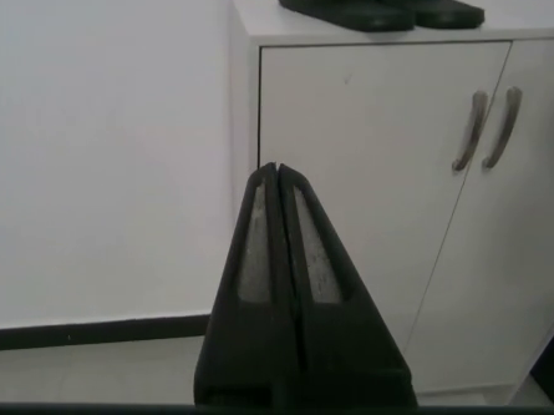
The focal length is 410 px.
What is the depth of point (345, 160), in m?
0.392
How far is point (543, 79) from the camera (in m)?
0.374
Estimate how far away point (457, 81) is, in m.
0.364
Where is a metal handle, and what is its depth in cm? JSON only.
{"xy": [478, 97], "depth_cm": 37.0}
